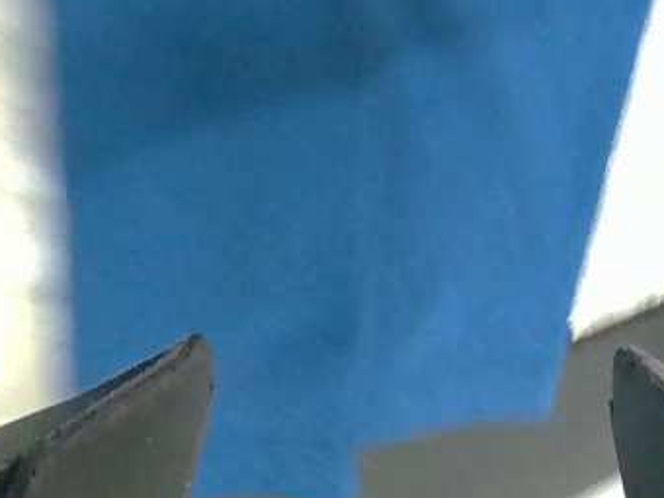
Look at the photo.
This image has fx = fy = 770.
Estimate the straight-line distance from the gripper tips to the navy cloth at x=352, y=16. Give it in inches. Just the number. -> 4.7
